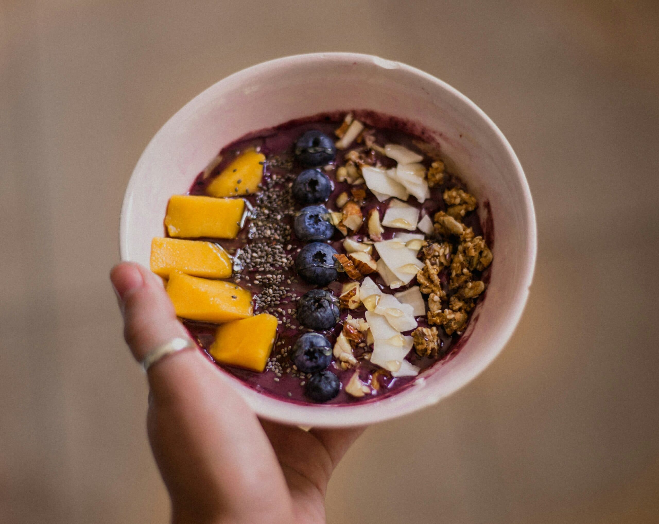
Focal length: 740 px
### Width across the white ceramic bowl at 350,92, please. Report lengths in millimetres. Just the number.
135

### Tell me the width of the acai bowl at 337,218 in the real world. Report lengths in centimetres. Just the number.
14.5

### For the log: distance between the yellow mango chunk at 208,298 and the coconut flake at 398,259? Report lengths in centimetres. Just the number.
6.7

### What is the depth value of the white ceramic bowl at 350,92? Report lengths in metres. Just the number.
0.274

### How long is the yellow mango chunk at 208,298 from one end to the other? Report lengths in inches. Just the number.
1.2

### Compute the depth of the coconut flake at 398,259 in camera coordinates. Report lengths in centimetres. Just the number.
26.1

